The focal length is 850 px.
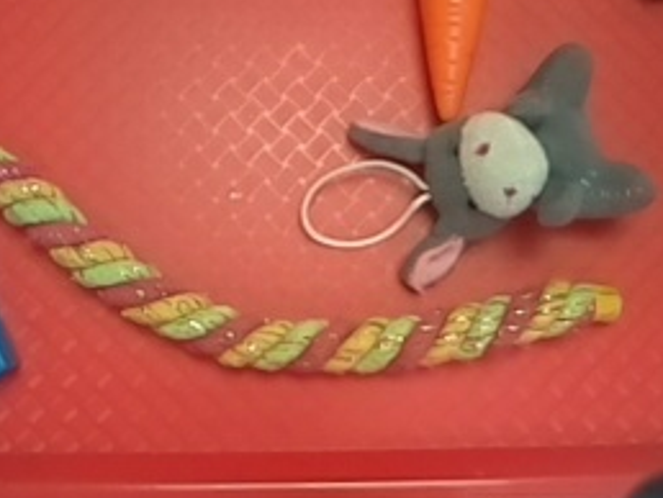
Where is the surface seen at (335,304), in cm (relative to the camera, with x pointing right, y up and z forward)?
(0.1, -1.8, 28.7)

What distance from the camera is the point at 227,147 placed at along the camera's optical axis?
29.1 cm

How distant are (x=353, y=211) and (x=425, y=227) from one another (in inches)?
0.99

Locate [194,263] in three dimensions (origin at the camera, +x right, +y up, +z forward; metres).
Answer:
(-0.046, -0.005, 0.285)

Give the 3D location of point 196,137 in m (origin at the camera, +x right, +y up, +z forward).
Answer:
(-0.046, 0.038, 0.291)

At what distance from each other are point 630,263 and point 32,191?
8.10 inches

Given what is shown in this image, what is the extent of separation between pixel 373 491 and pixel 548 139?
0.124 metres

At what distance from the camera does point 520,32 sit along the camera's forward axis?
30.3cm

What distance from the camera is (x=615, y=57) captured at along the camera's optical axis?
11.99 inches

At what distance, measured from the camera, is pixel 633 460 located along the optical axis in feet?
0.932

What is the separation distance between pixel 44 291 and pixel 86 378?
33mm

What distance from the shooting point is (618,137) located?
301 mm

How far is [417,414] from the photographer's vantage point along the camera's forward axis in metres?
0.285

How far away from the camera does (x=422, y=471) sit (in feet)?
0.900

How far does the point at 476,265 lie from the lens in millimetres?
292

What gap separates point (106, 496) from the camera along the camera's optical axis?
266mm

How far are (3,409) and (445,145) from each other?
0.557ft

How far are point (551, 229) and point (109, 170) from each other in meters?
0.153
